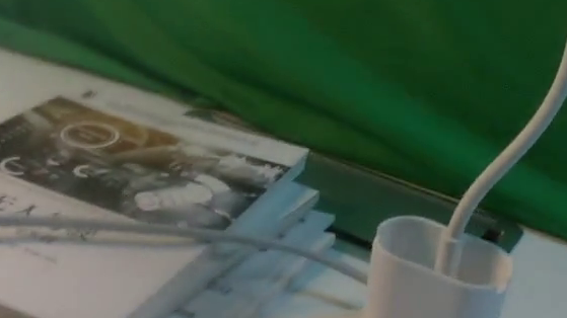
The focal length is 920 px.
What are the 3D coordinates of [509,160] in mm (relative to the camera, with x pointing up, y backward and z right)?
(-1, -452, 113)

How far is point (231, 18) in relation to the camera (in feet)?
2.430

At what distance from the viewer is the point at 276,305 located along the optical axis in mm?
572

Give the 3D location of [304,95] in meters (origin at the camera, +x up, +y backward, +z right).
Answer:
(0.050, -0.723, 0.017)

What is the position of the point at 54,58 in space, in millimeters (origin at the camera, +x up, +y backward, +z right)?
(90, -844, -201)

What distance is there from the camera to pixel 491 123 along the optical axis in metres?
0.670

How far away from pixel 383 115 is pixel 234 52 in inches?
5.41

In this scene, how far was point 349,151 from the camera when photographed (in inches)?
28.40

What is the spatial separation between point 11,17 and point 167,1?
176 mm

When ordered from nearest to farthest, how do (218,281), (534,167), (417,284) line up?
(417,284) → (218,281) → (534,167)

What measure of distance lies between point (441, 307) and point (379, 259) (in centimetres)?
4.0

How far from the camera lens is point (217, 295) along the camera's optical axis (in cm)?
56.3

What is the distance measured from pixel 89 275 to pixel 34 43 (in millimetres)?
425

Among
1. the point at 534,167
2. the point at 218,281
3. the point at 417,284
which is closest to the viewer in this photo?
the point at 417,284

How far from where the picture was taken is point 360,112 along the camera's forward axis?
701 mm

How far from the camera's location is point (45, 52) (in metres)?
0.845

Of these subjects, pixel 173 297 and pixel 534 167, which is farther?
pixel 534 167

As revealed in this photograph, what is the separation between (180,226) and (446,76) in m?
0.251

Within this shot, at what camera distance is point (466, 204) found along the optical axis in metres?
0.468

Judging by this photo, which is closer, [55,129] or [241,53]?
[55,129]

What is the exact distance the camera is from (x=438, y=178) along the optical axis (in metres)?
0.688

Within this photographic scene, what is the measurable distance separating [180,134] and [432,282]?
23.5cm

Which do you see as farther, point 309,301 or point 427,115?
point 427,115
